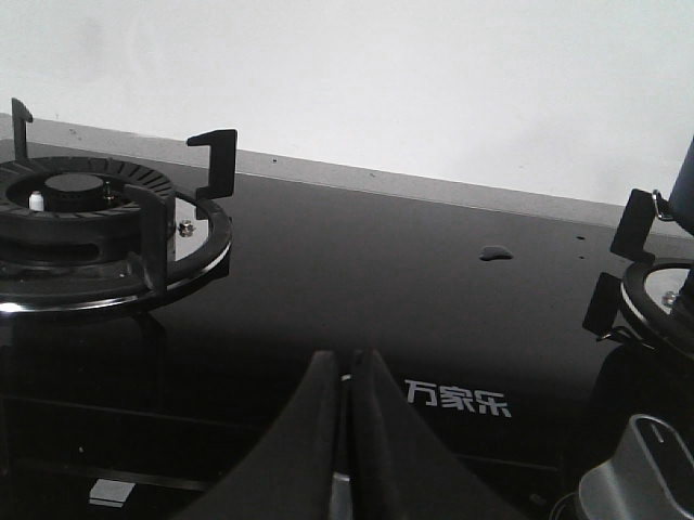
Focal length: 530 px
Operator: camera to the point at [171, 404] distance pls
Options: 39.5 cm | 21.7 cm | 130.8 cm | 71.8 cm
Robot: 21.7 cm
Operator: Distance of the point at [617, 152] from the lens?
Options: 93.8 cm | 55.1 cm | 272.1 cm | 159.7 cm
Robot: 55.1 cm
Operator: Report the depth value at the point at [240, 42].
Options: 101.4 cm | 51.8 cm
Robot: 51.8 cm
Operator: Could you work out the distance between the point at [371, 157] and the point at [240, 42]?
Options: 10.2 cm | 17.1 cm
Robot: 17.1 cm
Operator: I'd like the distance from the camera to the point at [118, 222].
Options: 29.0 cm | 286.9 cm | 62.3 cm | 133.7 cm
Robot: 29.0 cm
